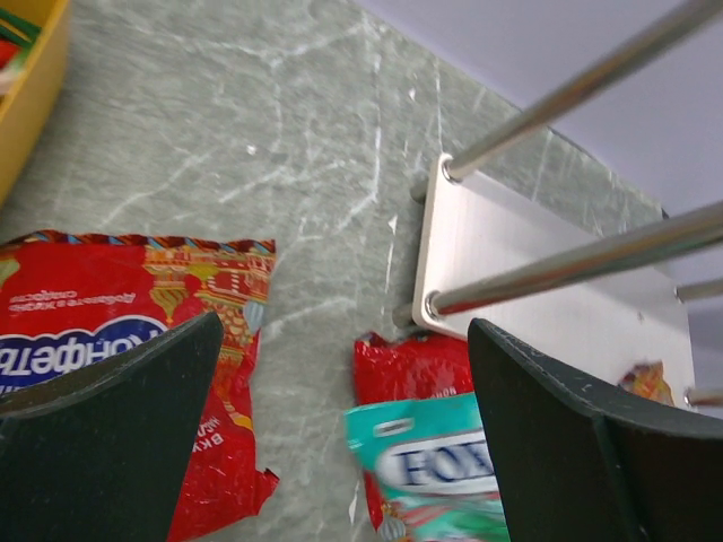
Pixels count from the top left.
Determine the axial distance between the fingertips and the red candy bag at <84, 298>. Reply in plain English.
Along where the gripper points, the separation between its tips and the red candy bag at <84, 298> is 8.9 cm.
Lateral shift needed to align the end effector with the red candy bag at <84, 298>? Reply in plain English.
The TCP must translate sideways to align with the red candy bag at <84, 298>, by 17.9 cm to the left.
